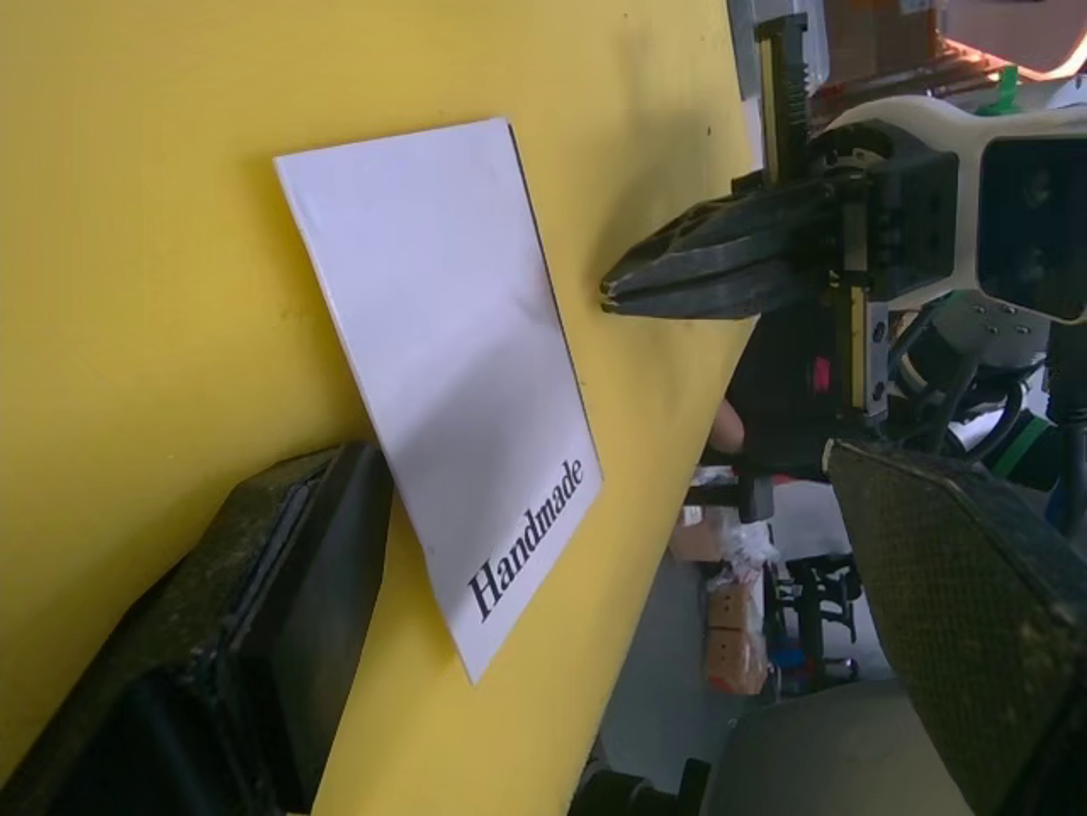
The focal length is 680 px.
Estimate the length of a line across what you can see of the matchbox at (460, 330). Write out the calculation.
True size ≈ 8.1 cm
Endpoints: (389, 137), (550, 571)
Apparent size = √((550 - 389)² + (571 - 137)²) = 463 px
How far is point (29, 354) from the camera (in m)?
0.068
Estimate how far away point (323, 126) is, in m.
0.099
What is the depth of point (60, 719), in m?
0.055
